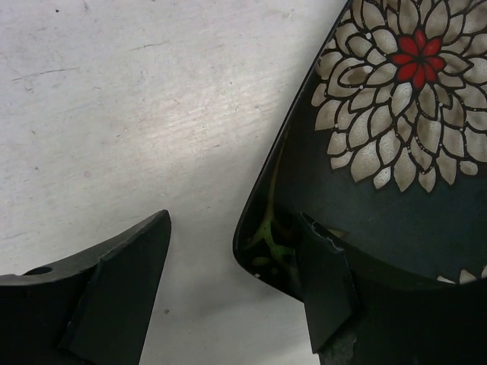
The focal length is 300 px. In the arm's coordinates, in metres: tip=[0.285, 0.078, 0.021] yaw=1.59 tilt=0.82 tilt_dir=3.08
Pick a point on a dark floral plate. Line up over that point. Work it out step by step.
Dark floral plate: pixel (380, 114)
Going straight down, the gripper lands at: (230, 216)
Offset right in the image ≈ 0.078 m
Offset up in the image ≈ 0.055 m
Image right, in the arm's axes = (cos(yaw), sin(yaw)) = (cos(1.59), sin(1.59)) = (-0.019, 1.000)
Image up, in the arm's axes = (-sin(yaw), cos(yaw)) = (-1.000, -0.019)
Move = offset right × image right + offset up × image up = 0.078 × (-0.019, 1.000) + 0.055 × (-1.000, -0.019) = (-0.056, 0.077) m
Goal = tip + move = (0.285, 0.078) + (-0.056, 0.077) = (0.229, 0.155) m
Length of the move = √((-0.056)² + 0.077²) = 0.095 m
Lined up before moving (within 0.02 m)? 0.095 ≥ 0.02, so no
